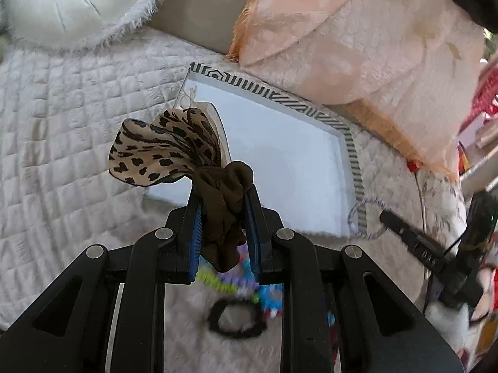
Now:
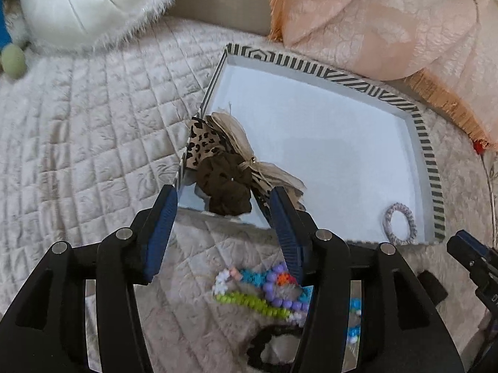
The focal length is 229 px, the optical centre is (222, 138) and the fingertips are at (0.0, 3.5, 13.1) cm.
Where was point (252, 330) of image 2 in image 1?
[209, 301]
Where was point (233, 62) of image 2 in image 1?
[194, 78]
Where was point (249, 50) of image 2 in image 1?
[209, 70]
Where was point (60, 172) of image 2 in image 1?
[42, 168]
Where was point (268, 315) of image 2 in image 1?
[221, 289]
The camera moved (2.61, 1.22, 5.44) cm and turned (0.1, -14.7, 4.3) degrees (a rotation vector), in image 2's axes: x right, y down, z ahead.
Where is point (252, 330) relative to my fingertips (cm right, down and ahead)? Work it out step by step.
Match in image 1: (209, 301)
Lens distortion: too large to triangulate
Estimated depth ≈ 14.3 cm
Right of the camera ≈ 2.6 cm
Down from the camera ≈ 16.5 cm
Offset = (right, down, depth) − fingertips = (2.6, 16.5, 14.3) − (0.0, 3.5, 13.1) = (2.6, 13.0, 1.2) cm
Is that point where the fingertips would close? no
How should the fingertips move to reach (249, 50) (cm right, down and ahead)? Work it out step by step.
Match in image 1: (209, 70)
Lens distortion: too large to triangulate
Estimated depth ≈ 29.5 cm
Right of the camera ≈ 3.8 cm
Down from the camera ≈ -12.1 cm
Offset = (right, down, depth) − fingertips = (3.8, -12.1, 29.5) − (0.0, 3.5, 13.1) = (3.8, -15.6, 16.4) cm
Is that point where the fingertips would close? no
